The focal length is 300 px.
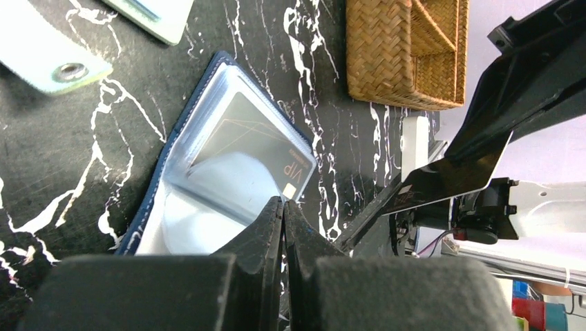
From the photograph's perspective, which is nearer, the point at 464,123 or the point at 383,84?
the point at 464,123

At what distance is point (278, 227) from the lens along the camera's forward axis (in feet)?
0.354

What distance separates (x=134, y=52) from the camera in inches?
5.44

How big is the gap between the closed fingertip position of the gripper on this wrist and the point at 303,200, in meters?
0.108

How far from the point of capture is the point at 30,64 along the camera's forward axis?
10.0 cm

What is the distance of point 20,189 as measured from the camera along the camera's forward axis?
0.356ft

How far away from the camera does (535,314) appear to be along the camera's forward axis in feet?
8.929

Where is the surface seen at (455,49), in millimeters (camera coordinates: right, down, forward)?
(248, -176, 439)

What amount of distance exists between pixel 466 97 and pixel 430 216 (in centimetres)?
33.7

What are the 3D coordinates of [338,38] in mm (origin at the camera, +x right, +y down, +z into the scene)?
(50, -126, 288)

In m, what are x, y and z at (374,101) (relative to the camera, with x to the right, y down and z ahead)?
(0.095, -0.073, 0.324)

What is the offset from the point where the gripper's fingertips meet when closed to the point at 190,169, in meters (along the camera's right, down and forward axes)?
(-0.045, -0.017, -0.003)

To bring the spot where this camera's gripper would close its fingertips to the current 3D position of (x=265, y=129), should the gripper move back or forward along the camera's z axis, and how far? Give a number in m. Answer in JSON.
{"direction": "forward", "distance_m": 0.028}

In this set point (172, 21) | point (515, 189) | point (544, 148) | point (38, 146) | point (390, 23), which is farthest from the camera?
point (544, 148)

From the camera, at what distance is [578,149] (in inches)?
22.83

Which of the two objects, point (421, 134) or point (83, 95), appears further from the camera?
point (421, 134)

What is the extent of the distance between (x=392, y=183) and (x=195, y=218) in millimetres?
348

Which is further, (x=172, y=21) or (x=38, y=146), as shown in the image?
(x=172, y=21)

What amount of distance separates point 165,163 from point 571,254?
86.4cm

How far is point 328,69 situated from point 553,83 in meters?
0.164

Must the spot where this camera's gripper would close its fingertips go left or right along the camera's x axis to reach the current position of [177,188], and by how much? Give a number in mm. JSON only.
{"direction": "left", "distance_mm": 53}

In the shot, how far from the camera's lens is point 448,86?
459mm

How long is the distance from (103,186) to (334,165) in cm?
20.9

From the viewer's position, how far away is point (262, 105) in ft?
0.580

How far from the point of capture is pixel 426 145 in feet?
1.600

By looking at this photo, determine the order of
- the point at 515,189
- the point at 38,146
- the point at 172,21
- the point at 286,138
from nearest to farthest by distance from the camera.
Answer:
1. the point at 38,146
2. the point at 172,21
3. the point at 286,138
4. the point at 515,189

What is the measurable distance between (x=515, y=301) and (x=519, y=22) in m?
3.736
